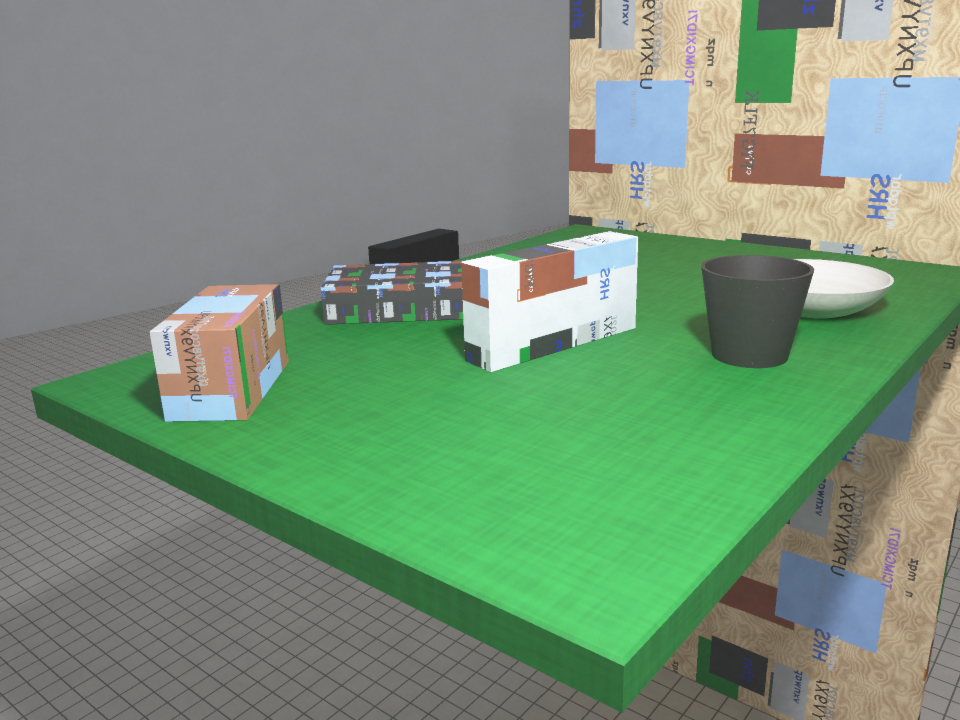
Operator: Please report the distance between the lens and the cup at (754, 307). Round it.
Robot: about 68cm
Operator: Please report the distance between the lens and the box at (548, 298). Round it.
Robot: about 73cm
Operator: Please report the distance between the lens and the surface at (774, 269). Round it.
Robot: about 74cm
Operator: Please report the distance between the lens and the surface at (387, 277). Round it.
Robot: about 87cm
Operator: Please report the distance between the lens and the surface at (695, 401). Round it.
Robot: about 64cm
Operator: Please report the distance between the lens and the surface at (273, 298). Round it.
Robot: about 71cm
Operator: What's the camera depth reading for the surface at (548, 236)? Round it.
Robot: about 124cm
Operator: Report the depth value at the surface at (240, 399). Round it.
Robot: about 63cm
